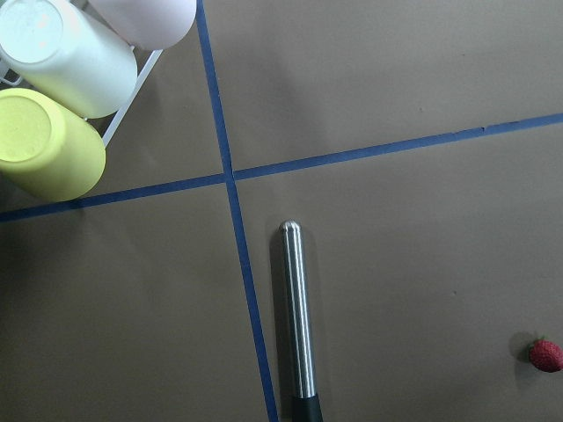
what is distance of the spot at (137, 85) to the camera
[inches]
16.2

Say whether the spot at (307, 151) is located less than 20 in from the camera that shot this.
yes

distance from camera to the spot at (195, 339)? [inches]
16.5

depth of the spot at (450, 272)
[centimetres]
41.9

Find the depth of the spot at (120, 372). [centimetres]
41.7

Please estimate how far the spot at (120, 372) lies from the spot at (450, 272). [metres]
0.353

